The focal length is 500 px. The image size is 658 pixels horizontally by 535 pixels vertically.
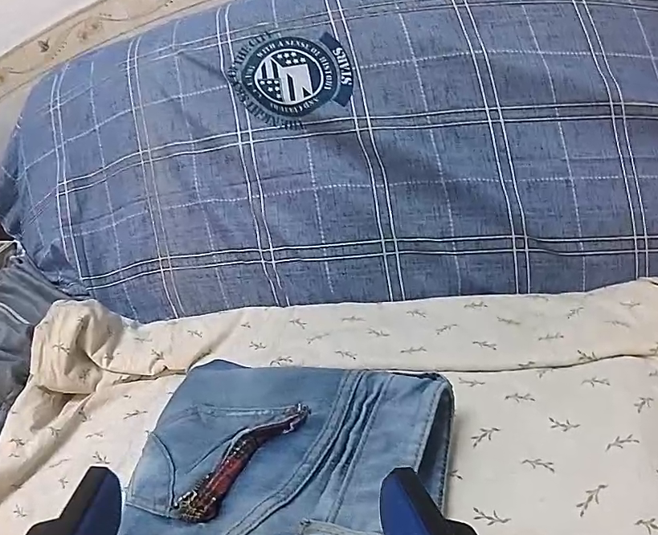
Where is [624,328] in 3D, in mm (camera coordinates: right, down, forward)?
(288, 47, 412)

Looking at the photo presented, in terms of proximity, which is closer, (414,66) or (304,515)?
(304,515)

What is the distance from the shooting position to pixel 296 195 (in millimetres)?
591

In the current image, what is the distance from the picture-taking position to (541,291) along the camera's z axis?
0.535m

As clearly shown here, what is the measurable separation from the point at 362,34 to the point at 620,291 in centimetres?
41.6

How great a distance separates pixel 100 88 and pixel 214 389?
1.728 feet

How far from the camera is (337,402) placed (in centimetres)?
33.9

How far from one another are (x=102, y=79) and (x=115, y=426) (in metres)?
0.513

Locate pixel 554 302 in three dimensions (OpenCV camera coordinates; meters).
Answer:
(0.245, 0.030, 0.493)

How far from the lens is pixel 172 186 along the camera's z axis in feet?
2.064

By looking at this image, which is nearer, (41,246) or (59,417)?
(59,417)

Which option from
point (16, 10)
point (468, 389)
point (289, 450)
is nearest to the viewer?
point (289, 450)

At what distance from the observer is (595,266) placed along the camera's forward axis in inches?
20.10

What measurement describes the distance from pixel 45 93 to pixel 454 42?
633 millimetres

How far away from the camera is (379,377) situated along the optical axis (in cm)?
34.3

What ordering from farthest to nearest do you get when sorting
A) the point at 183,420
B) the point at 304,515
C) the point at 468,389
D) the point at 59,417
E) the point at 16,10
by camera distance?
the point at 16,10, the point at 59,417, the point at 468,389, the point at 183,420, the point at 304,515

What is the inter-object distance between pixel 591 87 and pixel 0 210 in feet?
3.152

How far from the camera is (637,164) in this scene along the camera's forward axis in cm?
49.0

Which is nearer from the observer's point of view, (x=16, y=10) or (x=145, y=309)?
(x=145, y=309)

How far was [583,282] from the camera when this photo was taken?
0.518 meters

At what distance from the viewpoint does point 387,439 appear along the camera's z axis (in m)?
0.305

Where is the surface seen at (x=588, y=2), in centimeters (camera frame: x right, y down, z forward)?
(33.6, -33.9, 49.3)

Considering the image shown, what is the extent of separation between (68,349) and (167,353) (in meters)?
0.122
